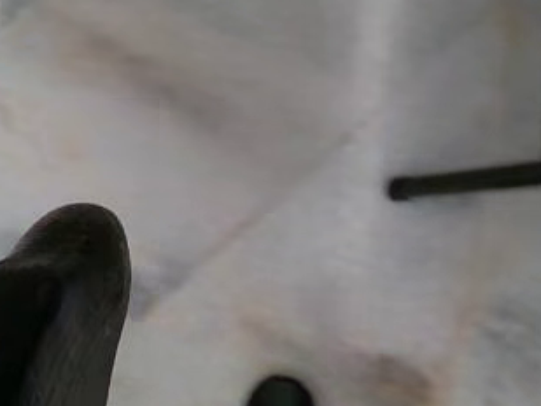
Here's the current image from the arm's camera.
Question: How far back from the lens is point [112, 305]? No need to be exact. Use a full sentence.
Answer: The z-distance from the camera to point [112, 305] is 9 cm.

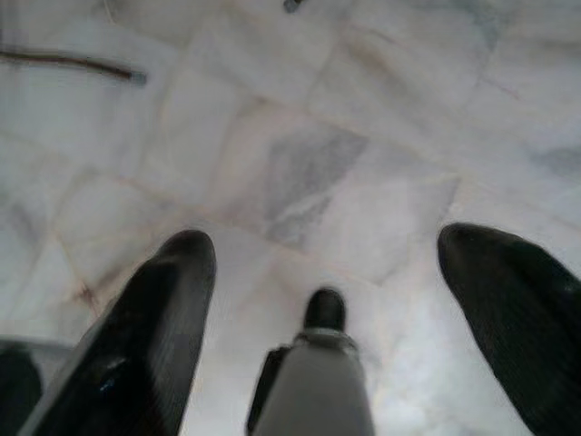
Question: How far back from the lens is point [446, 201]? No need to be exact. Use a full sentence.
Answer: The z-distance from the camera to point [446, 201] is 66 cm.

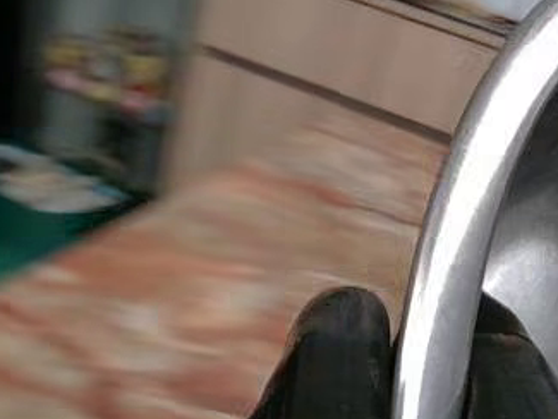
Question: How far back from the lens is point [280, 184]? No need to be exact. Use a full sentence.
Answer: The z-distance from the camera to point [280, 184] is 78 cm.

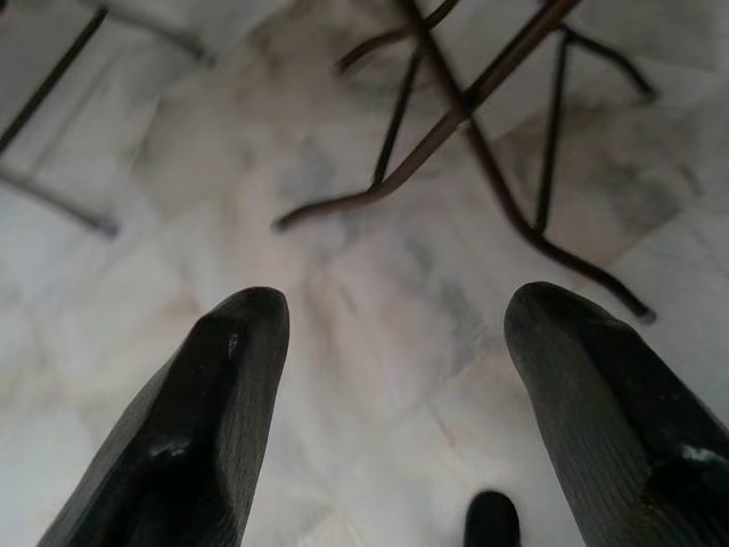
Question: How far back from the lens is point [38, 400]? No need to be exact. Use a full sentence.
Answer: The z-distance from the camera to point [38, 400] is 79 cm.

